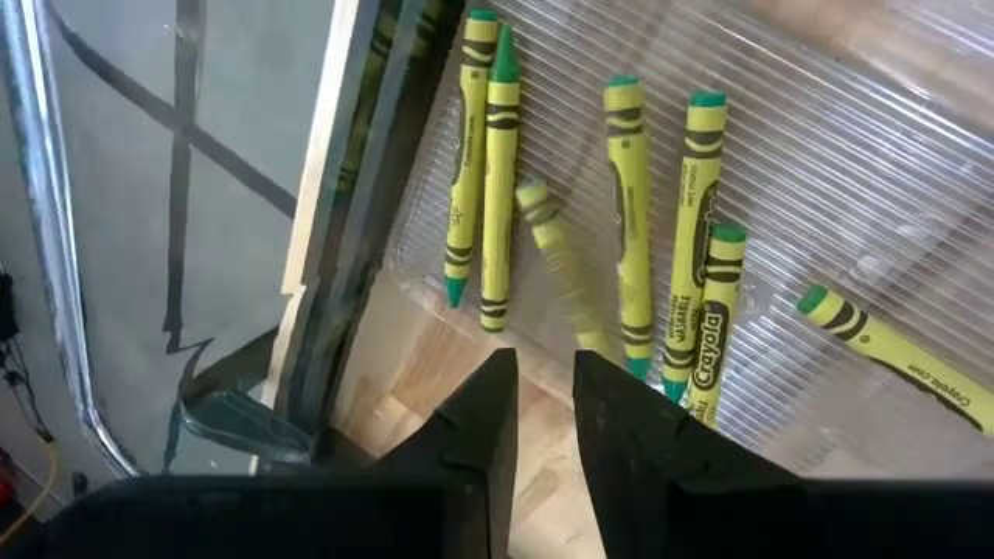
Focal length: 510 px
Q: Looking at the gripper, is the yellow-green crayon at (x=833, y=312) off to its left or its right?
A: The lateral correction needed for the yellow-green crayon at (x=833, y=312) is to the right.
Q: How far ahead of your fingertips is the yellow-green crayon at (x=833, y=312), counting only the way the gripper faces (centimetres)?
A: The forward distance from the fingertips along the gripper's axis to the yellow-green crayon at (x=833, y=312) is 1.8 cm.
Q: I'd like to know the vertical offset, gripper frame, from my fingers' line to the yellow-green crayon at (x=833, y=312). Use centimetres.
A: According to the wrist camera, the yellow-green crayon at (x=833, y=312) sits relative to the claw's center line at 0.6 cm up.
